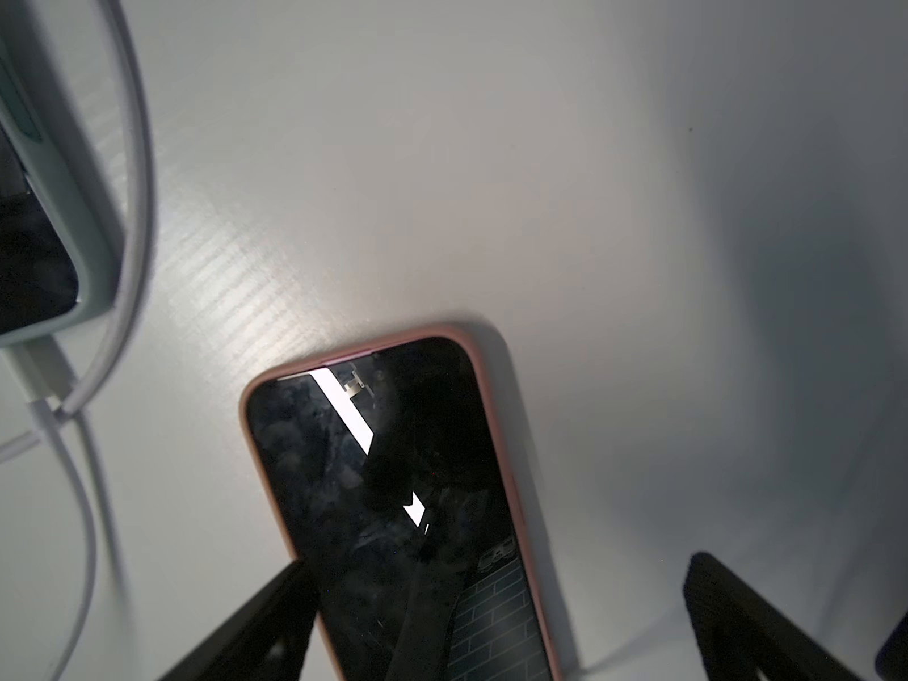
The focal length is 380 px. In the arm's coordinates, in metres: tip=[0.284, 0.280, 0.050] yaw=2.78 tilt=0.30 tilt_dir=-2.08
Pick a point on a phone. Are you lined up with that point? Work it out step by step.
Phone: pixel (400, 518)
Where the gripper would land: (488, 505)
Error right in the picture ~ -0.028 m
Error up in the picture ~ -0.004 m
Picture right, in the arm's axes = (cos(yaw), sin(yaw)) = (cos(2.78), sin(2.78)) = (-0.935, 0.354)
Picture up, in the arm's axes = (-sin(yaw), cos(yaw)) = (-0.354, -0.935)
Move = error right * picture right + error up * picture up = -0.028 * (-0.935, 0.354) + (-0.004) * (-0.354, -0.935) = (0.028, -0.006) m
Target = tip + move = (0.284, 0.280) + (0.028, -0.006) = (0.312, 0.274) m
Length of the move = sqrt(0.028**2 + (-0.006)**2) = 0.029 m
Lined up (within 0.02 m)? 0.029 >= 0.02, so no
